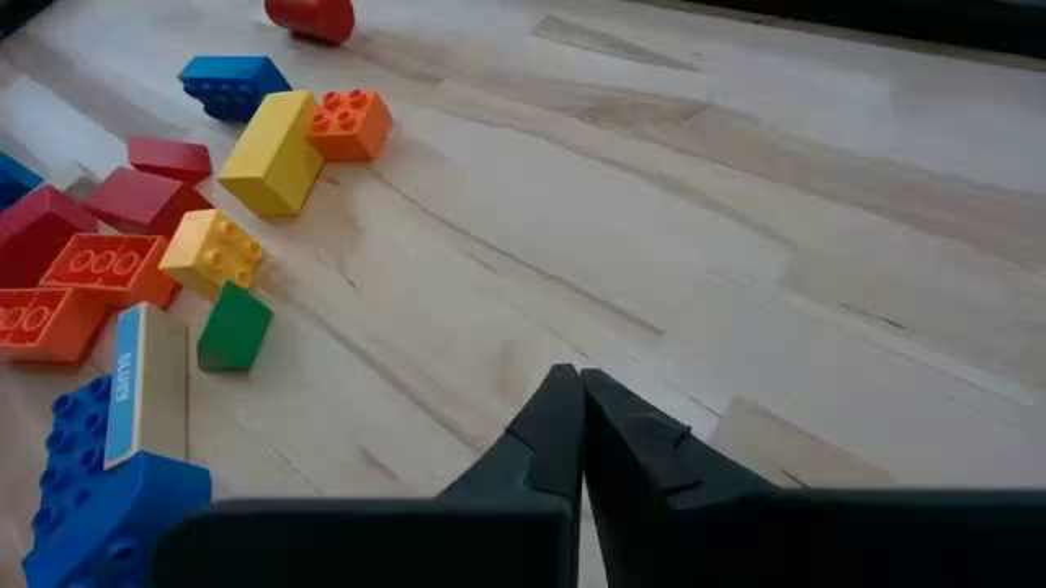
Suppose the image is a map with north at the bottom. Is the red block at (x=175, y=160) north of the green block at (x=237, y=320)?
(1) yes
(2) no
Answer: (2)
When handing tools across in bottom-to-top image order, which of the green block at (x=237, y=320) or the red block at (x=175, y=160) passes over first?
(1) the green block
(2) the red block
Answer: (1)
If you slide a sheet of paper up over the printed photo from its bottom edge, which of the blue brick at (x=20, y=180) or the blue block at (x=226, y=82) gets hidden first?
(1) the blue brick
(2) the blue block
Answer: (1)
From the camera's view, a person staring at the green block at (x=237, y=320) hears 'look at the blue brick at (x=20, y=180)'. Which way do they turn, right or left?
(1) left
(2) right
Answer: (1)
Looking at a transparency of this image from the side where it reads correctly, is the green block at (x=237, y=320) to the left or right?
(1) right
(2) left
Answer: (2)
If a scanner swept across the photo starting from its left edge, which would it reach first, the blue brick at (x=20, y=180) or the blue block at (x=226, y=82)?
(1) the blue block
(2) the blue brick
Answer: (2)
